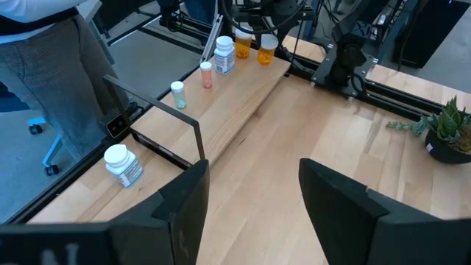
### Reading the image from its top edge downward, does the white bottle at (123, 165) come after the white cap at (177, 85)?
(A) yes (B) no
A

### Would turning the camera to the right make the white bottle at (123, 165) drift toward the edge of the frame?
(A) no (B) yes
B

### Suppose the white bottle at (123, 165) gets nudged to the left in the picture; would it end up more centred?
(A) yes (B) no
B

